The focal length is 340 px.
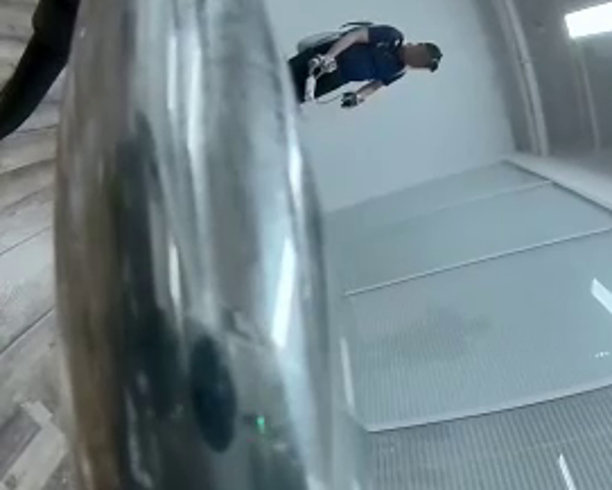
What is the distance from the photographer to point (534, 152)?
3.621m

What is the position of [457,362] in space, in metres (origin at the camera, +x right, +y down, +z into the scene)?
(0.631, 0.447, 1.301)

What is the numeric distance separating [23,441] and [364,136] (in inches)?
160.89

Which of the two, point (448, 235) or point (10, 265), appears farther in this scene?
point (448, 235)

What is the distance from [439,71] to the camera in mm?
3722

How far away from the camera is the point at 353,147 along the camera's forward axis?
407.8 centimetres

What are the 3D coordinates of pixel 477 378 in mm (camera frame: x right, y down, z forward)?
(672, 471, 1187)

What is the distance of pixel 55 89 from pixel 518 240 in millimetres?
2468

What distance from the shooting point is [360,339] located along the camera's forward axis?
5.495ft

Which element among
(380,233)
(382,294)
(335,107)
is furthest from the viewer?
(335,107)

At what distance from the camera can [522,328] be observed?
4.436ft

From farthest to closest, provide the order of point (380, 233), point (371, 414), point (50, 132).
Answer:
point (380, 233) → point (371, 414) → point (50, 132)

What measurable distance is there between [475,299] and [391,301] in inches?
17.78

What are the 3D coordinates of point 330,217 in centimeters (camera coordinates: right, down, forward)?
(28.1, -31.0, 401.2)

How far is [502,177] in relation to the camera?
331.2cm

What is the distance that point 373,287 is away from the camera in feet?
6.992

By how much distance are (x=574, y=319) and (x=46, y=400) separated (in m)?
1.920

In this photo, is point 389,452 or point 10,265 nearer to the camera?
point 10,265

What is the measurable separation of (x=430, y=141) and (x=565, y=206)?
190.9cm

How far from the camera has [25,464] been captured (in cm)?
49.8

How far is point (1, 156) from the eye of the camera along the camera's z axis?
0.757 m

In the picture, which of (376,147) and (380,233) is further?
(376,147)

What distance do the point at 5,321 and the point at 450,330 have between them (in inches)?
65.19
